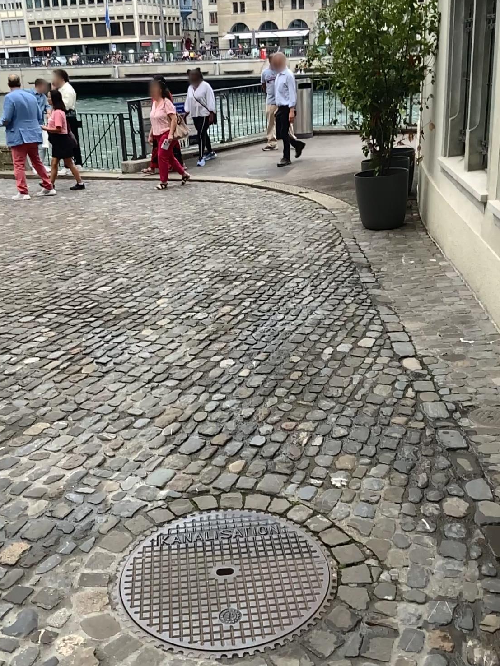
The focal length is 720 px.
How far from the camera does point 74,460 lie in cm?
312

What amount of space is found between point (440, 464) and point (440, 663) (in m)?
1.10

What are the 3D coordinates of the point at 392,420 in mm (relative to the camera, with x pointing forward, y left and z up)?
(3402, -672, -411)

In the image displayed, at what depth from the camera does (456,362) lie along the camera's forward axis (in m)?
4.01

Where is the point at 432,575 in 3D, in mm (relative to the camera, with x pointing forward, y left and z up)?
(2338, -592, -785)

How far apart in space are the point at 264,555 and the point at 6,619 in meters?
0.85

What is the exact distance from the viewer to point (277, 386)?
3.83 meters

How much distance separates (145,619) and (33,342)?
2.67 meters

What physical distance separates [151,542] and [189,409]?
3.56 feet

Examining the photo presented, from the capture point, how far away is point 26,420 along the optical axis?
3504mm

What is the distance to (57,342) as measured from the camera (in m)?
4.51

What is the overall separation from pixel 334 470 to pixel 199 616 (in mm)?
985

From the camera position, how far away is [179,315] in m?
4.97

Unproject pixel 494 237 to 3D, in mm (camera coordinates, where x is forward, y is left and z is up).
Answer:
(4430, -1501, 589)

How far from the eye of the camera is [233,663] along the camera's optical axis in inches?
79.6

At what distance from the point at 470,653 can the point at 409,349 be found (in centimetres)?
237

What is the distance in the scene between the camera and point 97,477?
2988mm

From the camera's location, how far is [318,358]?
13.7 ft
